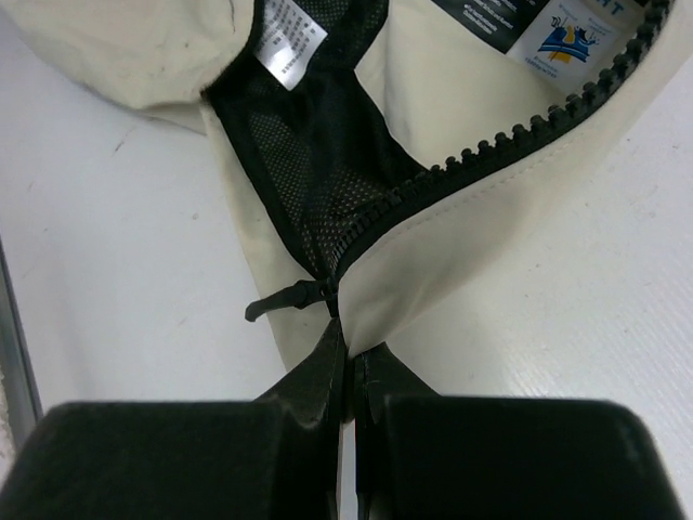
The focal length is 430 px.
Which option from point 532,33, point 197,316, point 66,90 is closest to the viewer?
point 532,33

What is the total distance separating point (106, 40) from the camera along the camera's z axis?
272mm

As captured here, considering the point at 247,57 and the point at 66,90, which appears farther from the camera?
the point at 66,90

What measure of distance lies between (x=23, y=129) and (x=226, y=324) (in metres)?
0.254

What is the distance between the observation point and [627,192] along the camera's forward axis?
215mm

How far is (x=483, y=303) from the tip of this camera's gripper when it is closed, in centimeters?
10.1

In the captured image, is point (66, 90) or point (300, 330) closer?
point (300, 330)

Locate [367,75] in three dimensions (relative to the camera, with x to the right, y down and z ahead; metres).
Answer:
(0.011, -0.100, 0.222)

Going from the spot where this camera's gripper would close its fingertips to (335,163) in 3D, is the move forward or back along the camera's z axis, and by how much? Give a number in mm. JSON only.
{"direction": "forward", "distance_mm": 62}

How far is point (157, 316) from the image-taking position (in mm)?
265

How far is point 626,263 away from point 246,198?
0.672ft

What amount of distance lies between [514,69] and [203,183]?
7.85 inches

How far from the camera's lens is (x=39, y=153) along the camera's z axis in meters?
0.329

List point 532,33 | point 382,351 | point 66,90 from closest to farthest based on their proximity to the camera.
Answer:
1. point 382,351
2. point 532,33
3. point 66,90

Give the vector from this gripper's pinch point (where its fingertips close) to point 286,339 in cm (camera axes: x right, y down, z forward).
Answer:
(-3.1, 1.8, 8.1)

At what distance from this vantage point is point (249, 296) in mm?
252

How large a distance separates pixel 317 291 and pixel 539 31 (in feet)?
0.525

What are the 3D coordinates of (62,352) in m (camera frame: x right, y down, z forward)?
(-0.187, 0.058, 0.276)

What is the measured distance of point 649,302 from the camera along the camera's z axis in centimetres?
20.0

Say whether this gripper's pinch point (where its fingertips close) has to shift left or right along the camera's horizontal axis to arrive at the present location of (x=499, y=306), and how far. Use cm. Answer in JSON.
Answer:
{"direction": "right", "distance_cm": 8.1}

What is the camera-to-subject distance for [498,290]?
8.60 inches

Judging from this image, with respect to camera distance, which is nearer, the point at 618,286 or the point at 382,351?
the point at 382,351

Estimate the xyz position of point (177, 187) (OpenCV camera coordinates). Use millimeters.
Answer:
(-117, -52, 287)

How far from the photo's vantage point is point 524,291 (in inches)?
8.48

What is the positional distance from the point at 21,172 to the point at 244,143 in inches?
8.51

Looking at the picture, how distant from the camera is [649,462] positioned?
2.9 cm
